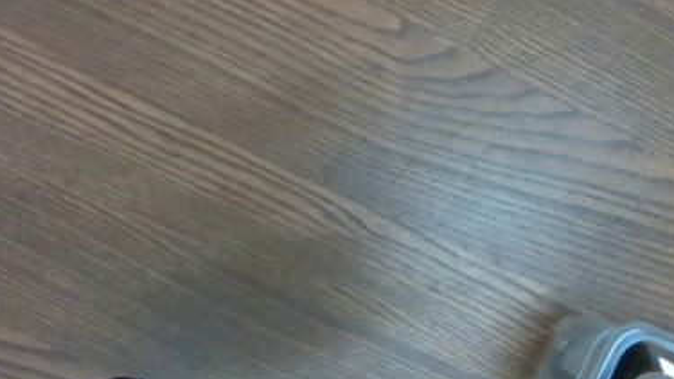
What distance separates the spot at column 81, row 313 from the camera? [inches]
=> 15.1
Based on this photo, what's the distance between the spot at column 17, row 8 and the spot at column 81, row 313? [inches]
=> 7.5
Estimate the distance from the camera to the spot at column 160, row 9. [inches]
=> 15.3
